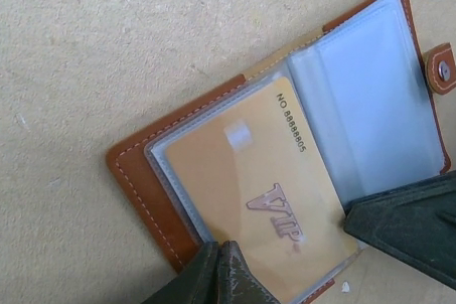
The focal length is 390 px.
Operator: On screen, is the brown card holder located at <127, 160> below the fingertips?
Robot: No
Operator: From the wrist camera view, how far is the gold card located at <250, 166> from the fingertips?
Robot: Around 1.3 inches
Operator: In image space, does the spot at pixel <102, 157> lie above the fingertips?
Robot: Yes
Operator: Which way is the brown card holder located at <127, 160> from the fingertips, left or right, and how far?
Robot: Left by 1.2 inches
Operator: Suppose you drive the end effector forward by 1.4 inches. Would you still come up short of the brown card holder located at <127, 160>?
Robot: No
